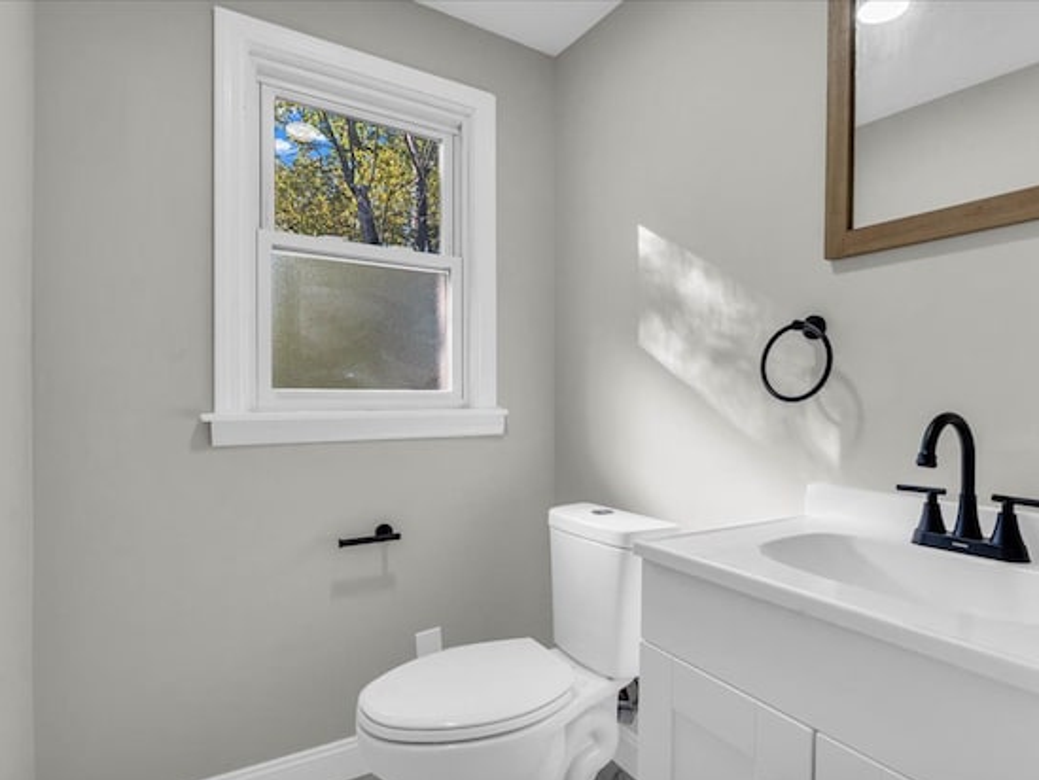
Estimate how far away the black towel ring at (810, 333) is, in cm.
135.4
